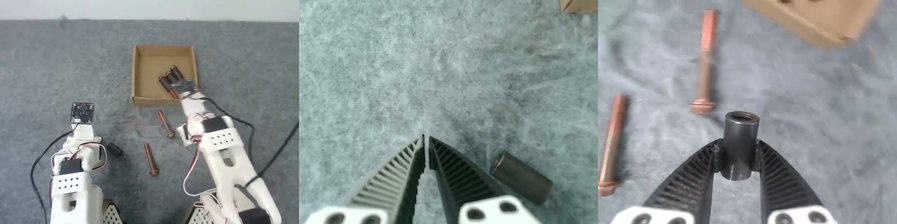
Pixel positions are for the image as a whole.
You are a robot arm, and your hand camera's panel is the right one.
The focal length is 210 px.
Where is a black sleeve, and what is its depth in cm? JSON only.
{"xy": [740, 135], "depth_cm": 10.9}
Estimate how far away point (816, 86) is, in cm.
16.7
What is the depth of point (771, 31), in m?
0.160
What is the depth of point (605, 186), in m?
0.159
